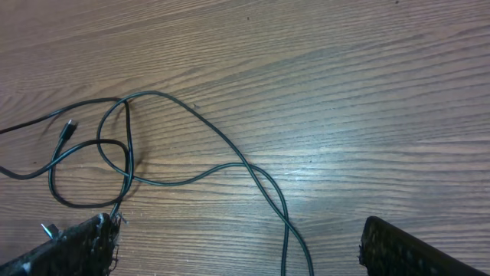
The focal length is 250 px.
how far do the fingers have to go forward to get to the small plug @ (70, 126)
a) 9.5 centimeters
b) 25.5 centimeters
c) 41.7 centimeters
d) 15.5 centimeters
b
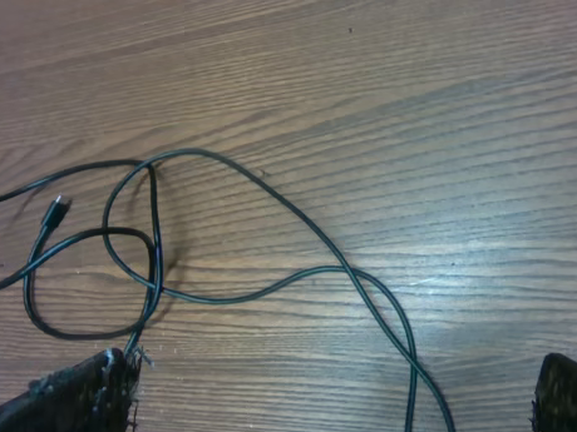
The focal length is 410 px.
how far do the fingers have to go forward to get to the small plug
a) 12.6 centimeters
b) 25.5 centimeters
b
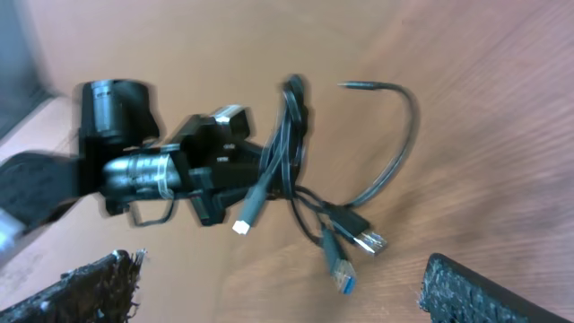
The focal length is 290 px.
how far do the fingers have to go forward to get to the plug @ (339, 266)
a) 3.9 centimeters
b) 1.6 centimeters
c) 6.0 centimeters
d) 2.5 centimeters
a
